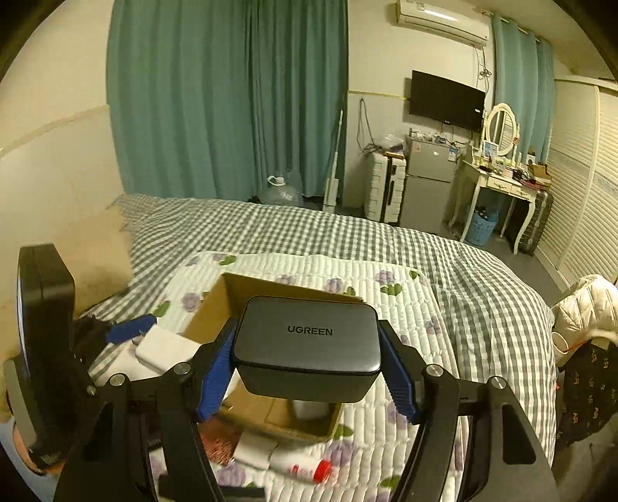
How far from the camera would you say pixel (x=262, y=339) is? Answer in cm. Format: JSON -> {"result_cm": 9.7}
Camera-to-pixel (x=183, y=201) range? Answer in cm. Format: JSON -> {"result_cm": 77.7}
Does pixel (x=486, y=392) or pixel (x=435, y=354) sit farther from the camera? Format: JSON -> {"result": "pixel (x=435, y=354)"}
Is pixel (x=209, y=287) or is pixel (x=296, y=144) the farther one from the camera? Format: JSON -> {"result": "pixel (x=296, y=144)"}
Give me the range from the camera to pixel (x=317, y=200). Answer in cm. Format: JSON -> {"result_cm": 245.1}
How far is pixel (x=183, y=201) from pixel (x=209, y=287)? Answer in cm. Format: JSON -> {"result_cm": 48.2}
